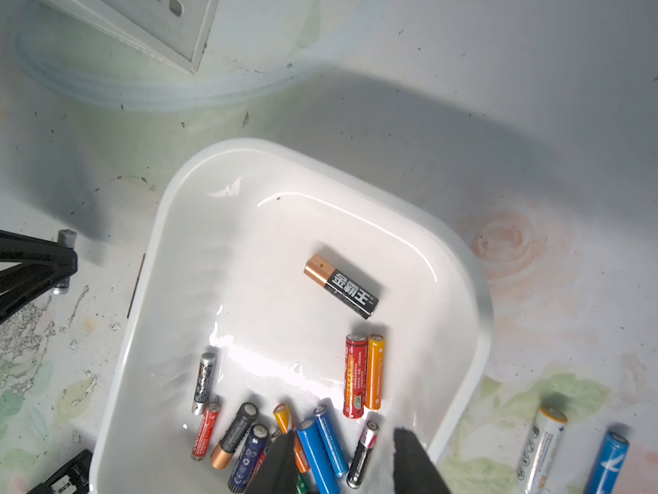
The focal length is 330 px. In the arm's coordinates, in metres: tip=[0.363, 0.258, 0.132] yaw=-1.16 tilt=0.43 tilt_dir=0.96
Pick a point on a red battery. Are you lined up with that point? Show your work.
Red battery: pixel (356, 342)
Spot straight below the gripper: (336, 443)
Gap right in the image ≈ -0.013 m (measured in the arm's xy plane; from this camera angle, the point appears right of the landing spot)
Gap up in the image ≈ -0.011 m (measured in the arm's xy plane; from this camera angle, the point appears above the landing spot)
Image right, in the arm's axes = (cos(yaw), sin(yaw)) = (cos(-1.16), sin(-1.16)) = (0.399, -0.917)
Image up, in the arm's axes = (-sin(yaw), cos(yaw)) = (0.917, 0.399)
Move = gap right × image right + gap up × image up = -0.013 × (0.399, -0.917) + (-0.011) × (0.917, 0.399) = (-0.015, 0.008) m
Target = tip + move = (0.363, 0.258) + (-0.015, 0.008) = (0.348, 0.266) m
Length of the move = √((-0.015)² + 0.008²) = 0.017 m
Lined up (within 0.02 m)? 0.017 < 0.02, so yes
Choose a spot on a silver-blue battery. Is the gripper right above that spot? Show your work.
Silver-blue battery: pixel (333, 449)
Spot straight below the gripper: (336, 443)
Gap right in the image ≈ -0.029 m
Gap up in the image ≈ -0.082 m
Image right, in the arm's axes = (cos(yaw), sin(yaw)) = (cos(-1.16), sin(-1.16)) = (0.399, -0.917)
Image up, in the arm's axes = (-sin(yaw), cos(yaw)) = (0.917, 0.399)
Move = gap right × image right + gap up × image up = -0.029 × (0.399, -0.917) + (-0.082) × (0.917, 0.399) = (-0.087, -0.006) m
Target = tip + move = (0.363, 0.258) + (-0.087, -0.006) = (0.276, 0.252) m
Length of the move = √((-0.087)² + (-0.006)²) = 0.087 m
Lined up (within 0.02 m)? 0.087 ≥ 0.02, so no
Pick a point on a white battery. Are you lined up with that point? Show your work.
White battery: pixel (546, 429)
Spot straight below the gripper: (336, 443)
Gap right in the image ≈ 0.097 m
Gap up in the image ≈ -0.049 m (measured in the arm's xy plane; from this camera angle, the point appears above the landing spot)
Image right, in the arm's axes = (cos(yaw), sin(yaw)) = (cos(-1.16), sin(-1.16)) = (0.399, -0.917)
Image up, in the arm's axes = (-sin(yaw), cos(yaw)) = (0.917, 0.399)
Move = gap right × image right + gap up × image up = 0.097 × (0.399, -0.917) + (-0.049) × (0.917, 0.399) = (-0.006, -0.108) m
Target = tip + move = (0.363, 0.258) + (-0.006, -0.108) = (0.357, 0.150) m
Length of the move = √((-0.006)² + (-0.108)²) = 0.108 m
Lined up (within 0.02 m)? 0.108 ≥ 0.02, so no
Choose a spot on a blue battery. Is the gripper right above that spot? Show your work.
Blue battery: pixel (614, 447)
Spot straight below the gripper: (336, 443)
Gap right in the image ≈ 0.132 m
Gap up in the image ≈ -0.057 m
Image right, in the arm's axes = (cos(yaw), sin(yaw)) = (cos(-1.16), sin(-1.16)) = (0.399, -0.917)
Image up, in the arm's axes = (-sin(yaw), cos(yaw)) = (0.917, 0.399)
Move = gap right × image right + gap up × image up = 0.132 × (0.399, -0.917) + (-0.057) × (0.917, 0.399) = (0.000, -0.144) m
Target = tip + move = (0.363, 0.258) + (0.000, -0.144) = (0.363, 0.114) m
Length of the move = √(0.000² + (-0.144)²) = 0.144 m
Lined up (within 0.02 m)? 0.144 ≥ 0.02, so no
